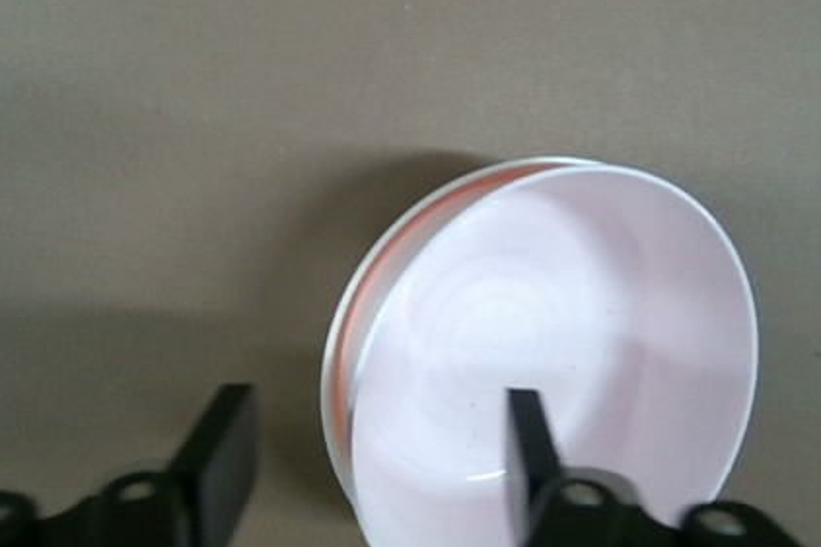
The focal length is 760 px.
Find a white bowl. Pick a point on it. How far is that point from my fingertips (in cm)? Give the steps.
Where the fingertips would meet: pixel (379, 455), depth ≈ 16.4 cm
White bowl: pixel (572, 279), depth ≈ 22.9 cm
Forward = object depth - fingertip depth = 22.9 - 16.4 = 6.5 cm
Right of the fingertips ≈ 5.5 cm
Down from the fingertips ≈ -2.9 cm
Distance = √(forward² + right² + down²) = √(6.5² + 5.5² + (-2.9)²) = 9.0 cm
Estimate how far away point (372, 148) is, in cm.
22.5
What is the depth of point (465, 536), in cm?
20.6
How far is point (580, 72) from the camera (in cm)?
23.9
